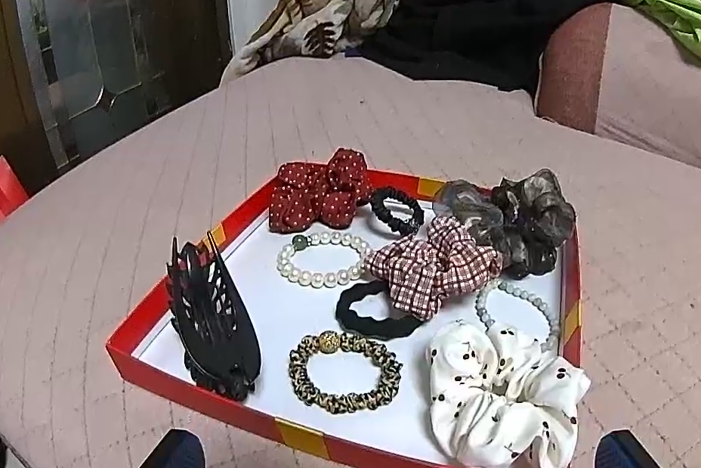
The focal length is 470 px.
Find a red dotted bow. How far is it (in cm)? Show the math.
Position in the image: (319, 191)
Edges: (272, 194), (370, 185)
Size in the image = sqrt((370 - 272)**2 + (194 - 185)**2) = 98 px
Real size ~ 8.3 cm
Distance = focal length * real size / size in the image = 470 * 8.3 / 98 = 39.8 cm
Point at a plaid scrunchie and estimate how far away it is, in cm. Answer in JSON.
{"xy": [433, 268], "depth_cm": 27.4}
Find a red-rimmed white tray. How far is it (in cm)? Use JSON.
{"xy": [375, 460], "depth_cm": 20.8}
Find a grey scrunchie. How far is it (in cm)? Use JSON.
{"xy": [515, 218], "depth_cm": 33.6}
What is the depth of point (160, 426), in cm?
23.7
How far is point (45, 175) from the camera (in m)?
0.741
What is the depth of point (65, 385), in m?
0.255
